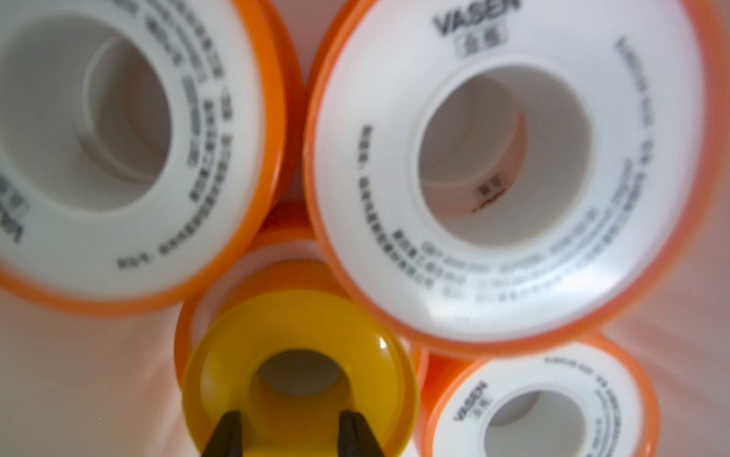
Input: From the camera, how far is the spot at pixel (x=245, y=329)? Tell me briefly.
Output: The spot at pixel (x=245, y=329) is at a depth of 3.5 inches.
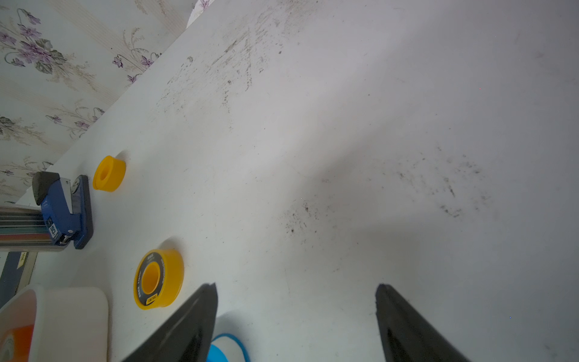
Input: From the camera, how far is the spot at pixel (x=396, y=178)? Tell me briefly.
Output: The spot at pixel (x=396, y=178) is at a depth of 6.1 inches.
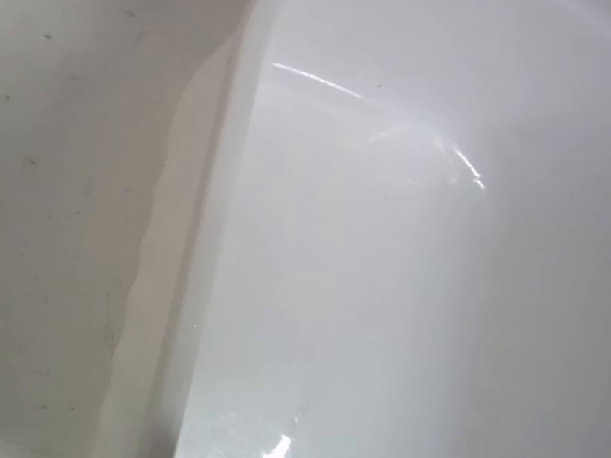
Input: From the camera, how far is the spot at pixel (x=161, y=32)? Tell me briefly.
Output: The spot at pixel (x=161, y=32) is at a depth of 5.7 inches.
